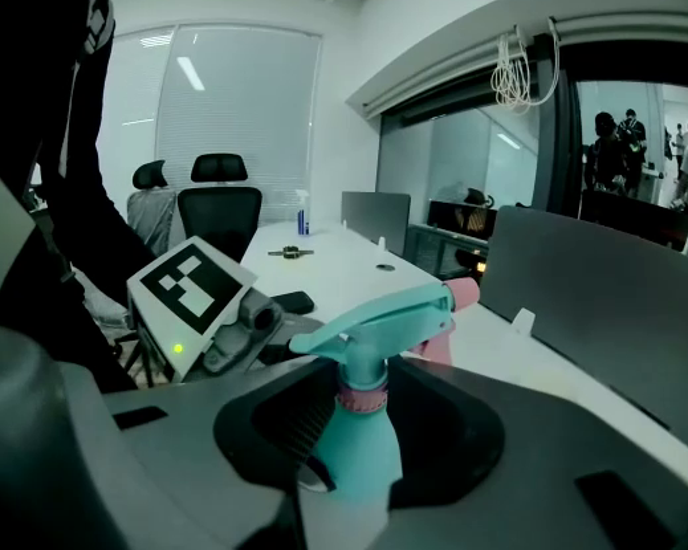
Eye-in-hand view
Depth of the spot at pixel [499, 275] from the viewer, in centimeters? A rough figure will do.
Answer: 37 cm
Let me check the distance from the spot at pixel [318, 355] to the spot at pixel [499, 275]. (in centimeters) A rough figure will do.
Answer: 44 cm
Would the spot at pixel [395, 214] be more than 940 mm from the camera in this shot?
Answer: no
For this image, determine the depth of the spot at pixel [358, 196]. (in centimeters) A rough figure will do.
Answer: 107 cm
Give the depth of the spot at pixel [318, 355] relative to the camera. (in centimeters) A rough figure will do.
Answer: 10 cm
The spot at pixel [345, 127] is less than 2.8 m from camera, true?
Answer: yes
